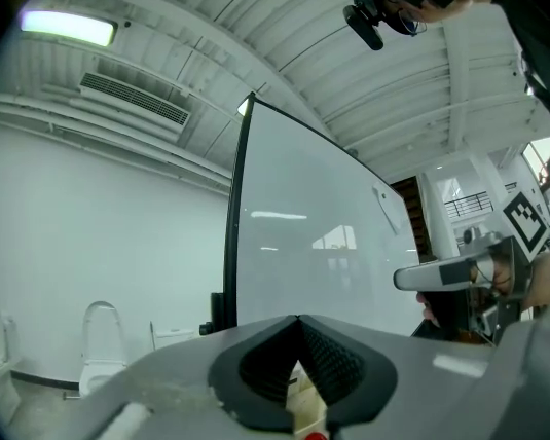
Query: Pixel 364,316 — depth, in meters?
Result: 0.337 meters
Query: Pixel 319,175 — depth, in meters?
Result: 0.446 meters
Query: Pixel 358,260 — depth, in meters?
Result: 0.400 meters
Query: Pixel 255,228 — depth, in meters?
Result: 0.288 meters
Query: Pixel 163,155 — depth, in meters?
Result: 1.490 meters
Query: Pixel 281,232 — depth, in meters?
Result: 0.312 meters
